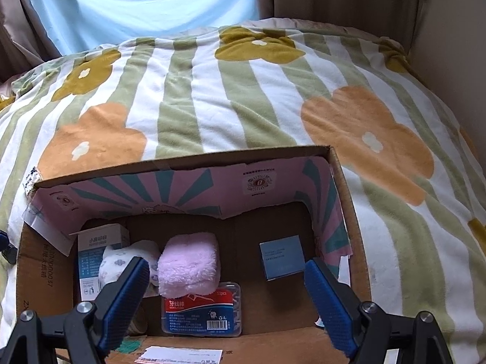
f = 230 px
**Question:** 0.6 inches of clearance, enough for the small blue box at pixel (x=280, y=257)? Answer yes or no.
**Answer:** No

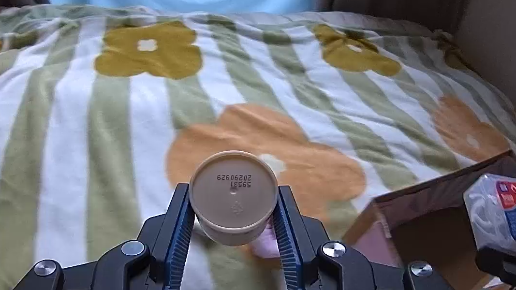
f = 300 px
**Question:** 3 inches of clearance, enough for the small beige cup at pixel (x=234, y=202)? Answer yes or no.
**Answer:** Yes

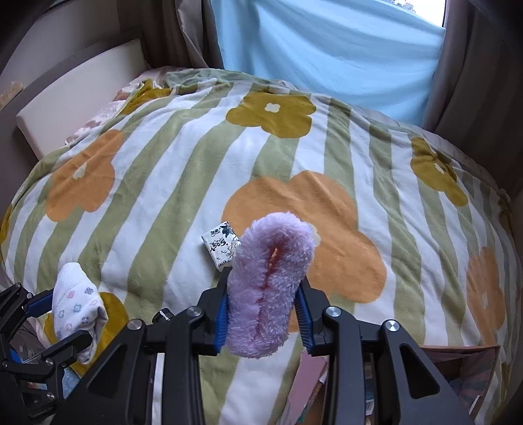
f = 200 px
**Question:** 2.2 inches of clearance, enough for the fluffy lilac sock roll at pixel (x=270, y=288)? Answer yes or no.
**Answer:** Yes

